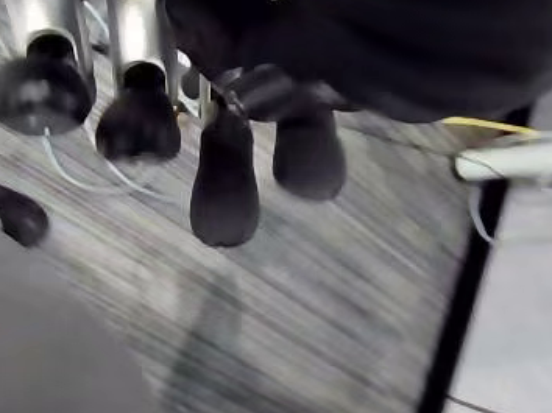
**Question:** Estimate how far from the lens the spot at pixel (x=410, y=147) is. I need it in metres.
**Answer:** Around 0.980 metres.

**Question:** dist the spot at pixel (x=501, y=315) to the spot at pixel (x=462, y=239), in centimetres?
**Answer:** About 22.0 centimetres.

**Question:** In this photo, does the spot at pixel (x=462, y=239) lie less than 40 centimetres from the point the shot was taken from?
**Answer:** No.

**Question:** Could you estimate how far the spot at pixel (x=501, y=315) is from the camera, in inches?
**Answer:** Estimated at 33.6 inches.

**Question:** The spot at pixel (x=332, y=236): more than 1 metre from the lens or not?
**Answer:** No.

